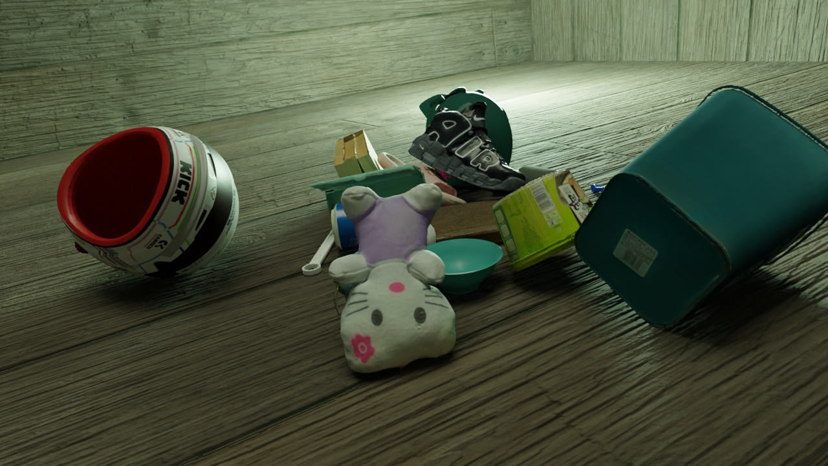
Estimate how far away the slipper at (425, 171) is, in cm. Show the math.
Edge pixels: (382, 152), (465, 203)
Physical span parallel to the image plane ≈ 18.6 cm
Span in pixels = √((465 − 382)² + (203 − 152)²) = 97 px
Focal length ≈ 590 px
Depth = focal length × physical span / span in pixels = 590 × 18.6 / 97 = 113.1 cm
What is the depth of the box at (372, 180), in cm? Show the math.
Edge pixels: (325, 196), (423, 175)
Physical span parallel to the image plane ≈ 17.4 cm
Span in pixels = √((423 − 325)² + (196 − 175)²) = 100 px
Depth = focal length × physical span / span in pixels = 590 × 17.4 / 100 = 102.7 cm
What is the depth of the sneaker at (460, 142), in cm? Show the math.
Edge pixels: (454, 110), (499, 193)
Physical span parallel to the image plane ≈ 17.7 cm
Span in pixels = √((499 − 454)² + (193 − 110)²) = 94 px
Depth = focal length × physical span / span in pixels = 590 × 17.7 / 94 = 111.1 cm
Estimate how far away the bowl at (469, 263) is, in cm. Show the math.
Edge pixels: (427, 249), (502, 249)
Physical span parallel to the image plane ≈ 10.2 cm
Span in pixels = 502 − 427 = 75 px
Depth = focal length × physical span / span in pixels = 590 × 10.2 / 75 = 80.2 cm
